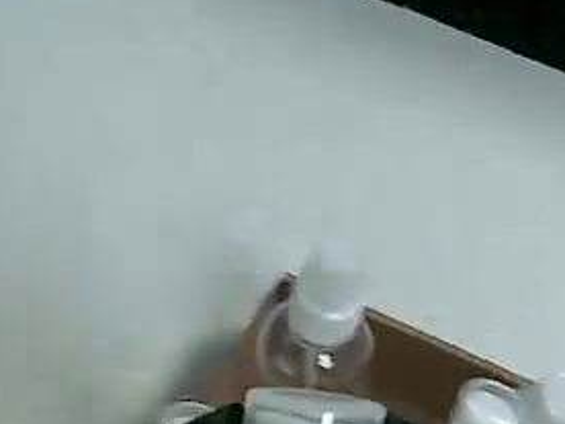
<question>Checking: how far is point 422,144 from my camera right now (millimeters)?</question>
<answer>Roughly 488 mm from the viewpoint.</answer>
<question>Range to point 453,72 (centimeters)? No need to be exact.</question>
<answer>Depth: 52 cm.</answer>
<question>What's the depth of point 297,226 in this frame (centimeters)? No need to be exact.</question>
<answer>Close to 46 cm.</answer>
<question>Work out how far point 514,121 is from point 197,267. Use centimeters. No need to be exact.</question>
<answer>It's about 19 cm.</answer>
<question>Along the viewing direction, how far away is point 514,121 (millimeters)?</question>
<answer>About 497 mm from the camera.</answer>
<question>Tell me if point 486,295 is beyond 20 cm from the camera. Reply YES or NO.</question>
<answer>YES</answer>
